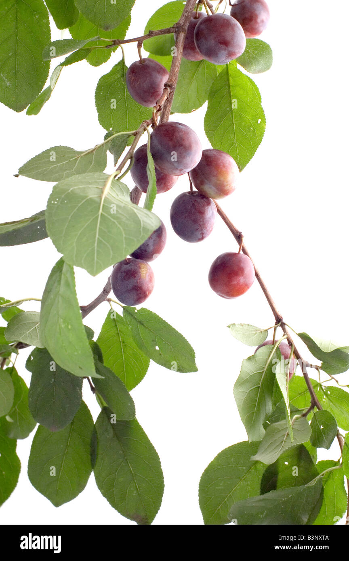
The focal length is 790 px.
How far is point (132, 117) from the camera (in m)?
0.641
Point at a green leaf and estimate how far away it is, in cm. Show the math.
Pixel: (65, 322)
Endpoints: (54, 266), (76, 375)
Size in the image = √((76 − 54)² + (375 − 266)²) = 111 px
Actual size ≈ 5.9 cm
Depth = focal length × actual size ÷ size in the image = 790 × 5.9 ÷ 111 = 42.0 cm
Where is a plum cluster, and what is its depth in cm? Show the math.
Pixel: (183, 212)
Endpoints: (141, 303), (190, 128)
Size in the image = √((190 − 141)² + (303 − 128)²) = 182 px
Actual size ≈ 12.3 cm
Depth = focal length × actual size ÷ size in the image = 790 × 12.3 ÷ 182 = 53.4 cm
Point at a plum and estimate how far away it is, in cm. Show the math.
Pixel: (175, 148)
Endpoints: (161, 123), (188, 171)
Size in the image = √((188 − 161)² + (171 − 123)²) = 55 px
Actual size ≈ 3.4 cm
Depth = focal length × actual size ÷ size in the image = 790 × 3.4 ÷ 55 = 48.8 cm
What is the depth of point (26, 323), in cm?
56.0
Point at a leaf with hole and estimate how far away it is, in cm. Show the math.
Pixel: (289, 470)
Endpoints: (260, 487), (311, 457)
Size in the image = √((311 − 260)² + (487 − 457)²) = 59 px
Actual size ≈ 4.2 cm
Depth = focal length × actual size ÷ size in the image = 790 × 4.2 ÷ 59 = 56.2 cm
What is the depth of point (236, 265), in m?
0.574
